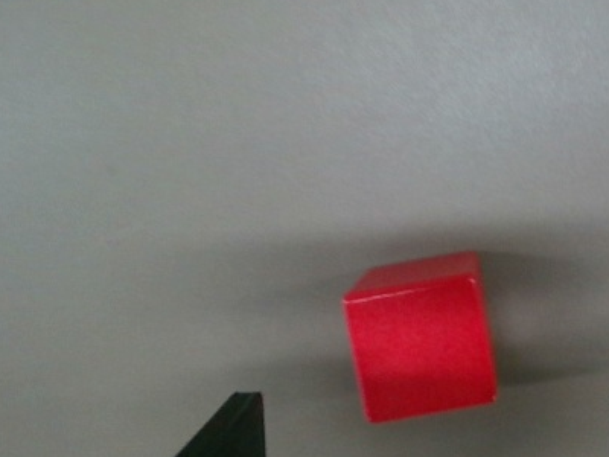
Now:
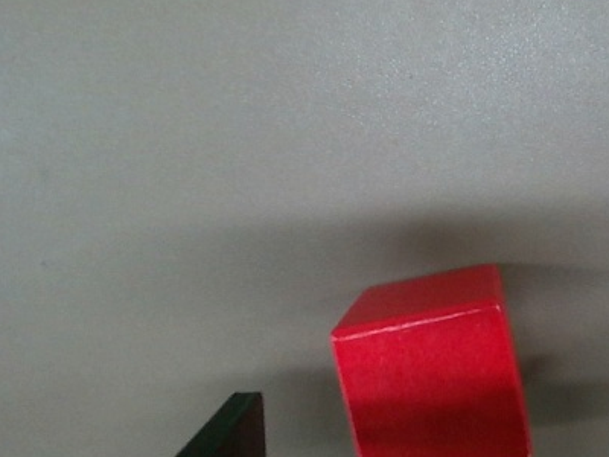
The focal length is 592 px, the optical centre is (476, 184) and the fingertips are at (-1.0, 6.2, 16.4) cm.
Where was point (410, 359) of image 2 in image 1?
[403, 318]
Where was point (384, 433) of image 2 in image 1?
[383, 377]
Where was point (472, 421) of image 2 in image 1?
[451, 368]
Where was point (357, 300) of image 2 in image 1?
[362, 275]
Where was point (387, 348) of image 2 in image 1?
[386, 309]
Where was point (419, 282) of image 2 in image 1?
[413, 262]
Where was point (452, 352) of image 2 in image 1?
[437, 313]
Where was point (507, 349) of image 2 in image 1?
[480, 311]
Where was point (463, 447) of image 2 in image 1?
[444, 388]
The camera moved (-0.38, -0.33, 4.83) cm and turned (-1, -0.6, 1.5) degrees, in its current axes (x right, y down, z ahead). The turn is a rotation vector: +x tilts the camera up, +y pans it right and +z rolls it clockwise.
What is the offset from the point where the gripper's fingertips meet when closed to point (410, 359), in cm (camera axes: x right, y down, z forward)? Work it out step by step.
In image 1: (403, 318)
Lens distortion: small
With the camera's turn undone = (403, 318) rotated by (1, 0.6, -1.5) degrees = (413, 309)
Shift in y = 309 - 359 = -50 px
Pixels from centre = 309 - 184 = 125 px
Depth = (focal length * move down - pixels from centre * move ahead) / shift = (592 * (-0.33) - 125 * 4.83) / (-50) = (-195.36 - 603.75) / (-50) = -799.11 / (-50) = 16.0 cm
Right of the camera = (x - centre x) * depth / focal length = (410 - 476) * 16.0 / 592 = -1.8 cm
Down from the camera = (y - centre y) * depth / focal length = (359 - 184) * 16.0 / 592 = 4.7 cm
Offset = (right, down, depth) - fingertips = (-1.8, 4.7, 16.0) - (-1.0, 6.2, 16.4) = (-0.8, -1.5, -0.4) cm
Between the fingers? maybe
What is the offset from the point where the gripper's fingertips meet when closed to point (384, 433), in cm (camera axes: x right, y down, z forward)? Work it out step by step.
In image 1: (383, 377)
Lens distortion: small
With the camera's turn undone = (383, 377) rotated by (1, 0.6, -1.5) degrees = (395, 368)
Shift in y = 368 - 433 = -65 px
Pixels from centre = 368 - 184 = 184 px
Depth = (focal length * move down - pixels from centre * move ahead) / shift = (592 * (-0.33) - 184 * 4.83) / (-65) = (-195.36 - 888.72) / (-65) = -1084.08 / (-65) = 16.7 cm
Right of the camera = (x - centre x) * depth / focal length = (384 - 476) * 16.7 / 592 = -2.6 cm
Down from the camera = (y - centre y) * depth / focal length = (433 - 184) * 16.7 / 592 = 7.0 cm
Offset = (right, down, depth) - fingertips = (-2.6, 7.0, 16.7) - (-1.0, 6.2, 16.4) = (-1.6, 0.8, 0.3) cm
Between the fingers? yes
